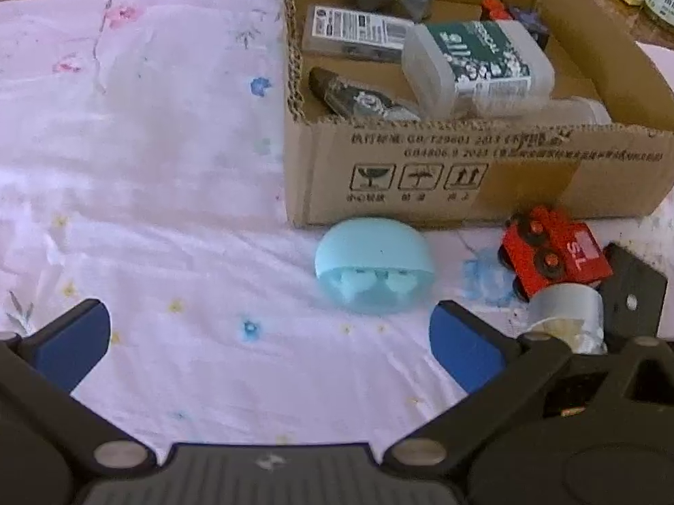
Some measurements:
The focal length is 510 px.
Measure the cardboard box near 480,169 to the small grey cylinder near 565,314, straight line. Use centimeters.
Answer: 8.2
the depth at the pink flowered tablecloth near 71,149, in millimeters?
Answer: 295
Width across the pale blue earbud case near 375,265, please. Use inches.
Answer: 2.3
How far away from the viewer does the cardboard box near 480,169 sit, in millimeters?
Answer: 234
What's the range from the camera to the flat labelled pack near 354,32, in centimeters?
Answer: 34.8
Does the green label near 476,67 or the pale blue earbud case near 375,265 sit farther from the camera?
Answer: green label
